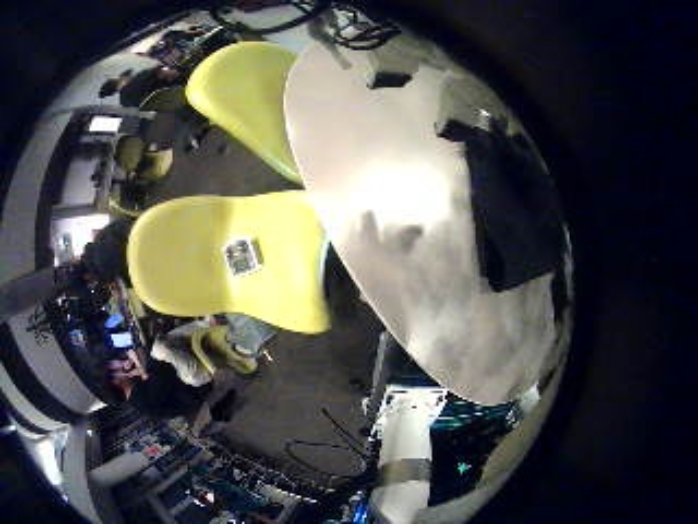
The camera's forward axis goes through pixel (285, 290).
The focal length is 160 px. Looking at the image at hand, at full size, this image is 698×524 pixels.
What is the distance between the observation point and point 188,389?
84.2 cm

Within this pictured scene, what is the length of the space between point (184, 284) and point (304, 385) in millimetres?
1232

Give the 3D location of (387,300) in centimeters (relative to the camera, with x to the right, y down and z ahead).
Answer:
(12.0, 1.1, 17.1)

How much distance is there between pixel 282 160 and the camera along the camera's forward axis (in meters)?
0.332

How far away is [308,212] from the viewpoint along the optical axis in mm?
502

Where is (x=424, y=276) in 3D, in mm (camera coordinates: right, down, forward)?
(155, -16, 146)

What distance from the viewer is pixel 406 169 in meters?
0.126

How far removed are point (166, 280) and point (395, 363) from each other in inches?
32.02

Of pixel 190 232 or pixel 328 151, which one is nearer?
pixel 328 151

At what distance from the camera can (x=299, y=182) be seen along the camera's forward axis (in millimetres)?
395

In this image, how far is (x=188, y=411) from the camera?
76.2 centimetres

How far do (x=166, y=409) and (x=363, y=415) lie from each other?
146.1cm

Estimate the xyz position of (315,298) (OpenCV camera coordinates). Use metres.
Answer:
(0.107, 0.025, 0.555)

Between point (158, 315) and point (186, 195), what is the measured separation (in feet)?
4.689

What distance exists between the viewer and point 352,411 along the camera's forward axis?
1122mm

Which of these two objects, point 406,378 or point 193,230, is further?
point 193,230

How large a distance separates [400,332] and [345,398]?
1.319 m

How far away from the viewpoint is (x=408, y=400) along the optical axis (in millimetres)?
212

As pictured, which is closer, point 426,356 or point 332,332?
point 426,356

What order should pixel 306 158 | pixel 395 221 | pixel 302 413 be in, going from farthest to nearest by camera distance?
pixel 302 413 → pixel 306 158 → pixel 395 221

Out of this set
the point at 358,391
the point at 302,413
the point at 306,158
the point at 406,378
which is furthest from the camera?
the point at 302,413

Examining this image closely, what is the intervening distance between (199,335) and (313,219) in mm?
1112

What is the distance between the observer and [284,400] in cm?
142.5
